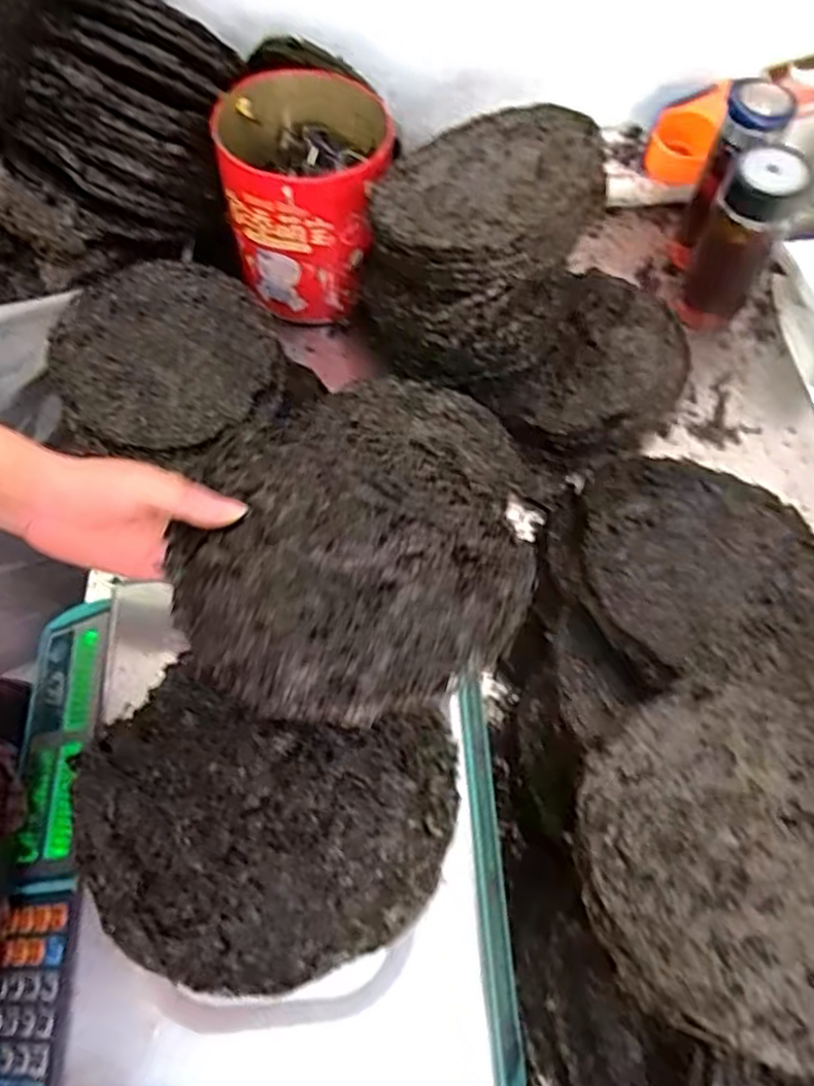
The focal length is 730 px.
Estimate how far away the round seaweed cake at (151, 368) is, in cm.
66.7
